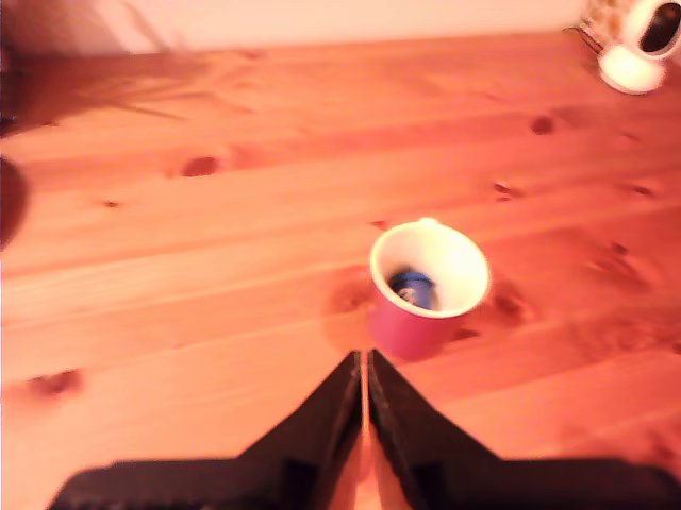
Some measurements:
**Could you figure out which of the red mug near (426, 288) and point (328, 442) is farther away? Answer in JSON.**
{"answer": "red mug near (426, 288)"}

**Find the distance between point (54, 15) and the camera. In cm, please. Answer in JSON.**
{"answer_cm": 55.5}

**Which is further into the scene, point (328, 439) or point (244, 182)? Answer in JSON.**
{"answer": "point (244, 182)"}

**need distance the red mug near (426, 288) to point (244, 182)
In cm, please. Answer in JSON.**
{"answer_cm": 22.4}

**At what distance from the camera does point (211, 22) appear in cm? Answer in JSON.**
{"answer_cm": 61.3}

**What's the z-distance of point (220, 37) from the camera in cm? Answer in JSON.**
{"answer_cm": 63.1}

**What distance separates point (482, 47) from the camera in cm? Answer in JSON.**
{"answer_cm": 72.1}

